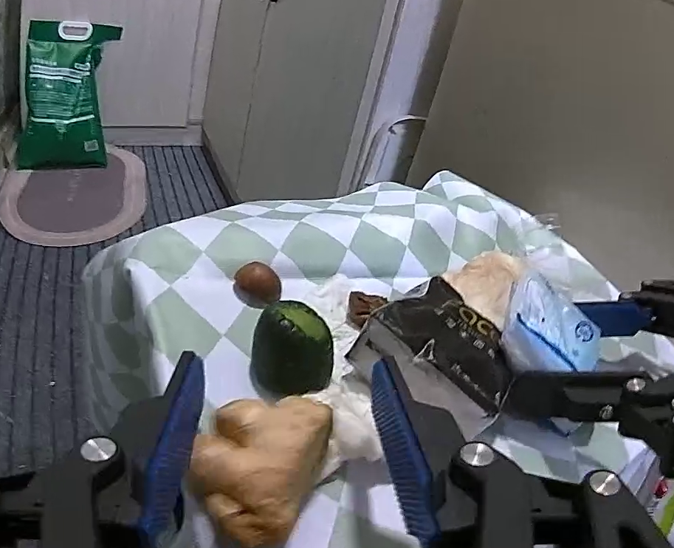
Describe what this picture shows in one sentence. A robot's gripper with blue-lined jaws reaches over a green-and-white checkered cloth holding a knobbly tan root, a dark green rounded item, a small brown roundish item, crumpled white tissue and some packages, with a green bag standing on the floor behind.
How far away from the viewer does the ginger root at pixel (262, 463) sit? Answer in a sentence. I'd estimate 4.1 inches.
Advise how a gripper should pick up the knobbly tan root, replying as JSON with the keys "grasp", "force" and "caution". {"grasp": "close the jaws on opposite sides of the thick main body", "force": "moderate and steady", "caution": "avoid pulling on the knobs, which could snap off, and keep clear of the tissue beside it"}
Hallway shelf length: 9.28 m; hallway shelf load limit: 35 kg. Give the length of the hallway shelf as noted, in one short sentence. The hallway shelf is 9.28 m long.
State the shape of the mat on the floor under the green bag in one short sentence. The mat is an elongated oval with rounded ends.
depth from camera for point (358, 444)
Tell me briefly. Roughly 5.2 inches from the viewpoint.
